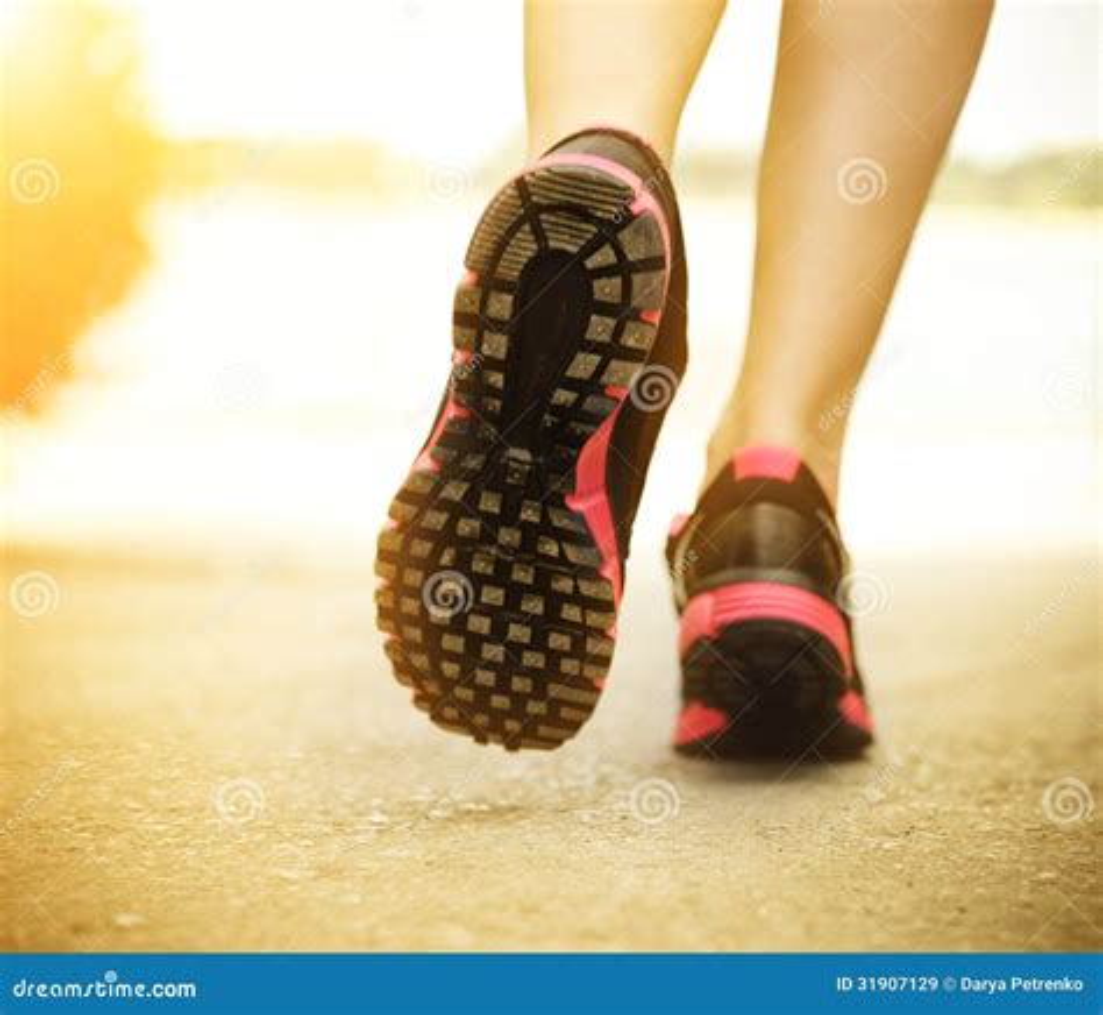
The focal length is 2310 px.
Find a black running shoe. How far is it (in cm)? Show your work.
Location: (541, 448)
Endpoints: (475, 736), (610, 131)
Size in the image = sqrt((610 - 475)^2 + (736 - 131)^2) = 620 px
Actual size: about 24.5 cm
Distance = focal length * actual size / size in the image = 2310 * 24.5 / 620 = 91.3 cm
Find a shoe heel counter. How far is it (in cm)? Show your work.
Location: (764, 550)
Endpoints: (687, 550), (838, 552)
Size in the image = sqrt((838 - 687)^2 + (552 - 550)^2) = 151 px
Actual size: about 6.7 cm
Distance = focal length * actual size / size in the image = 2310 * 6.7 / 151 = 102.5 cm
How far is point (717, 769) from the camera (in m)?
1.034
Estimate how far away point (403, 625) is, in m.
0.930
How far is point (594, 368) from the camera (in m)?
0.902
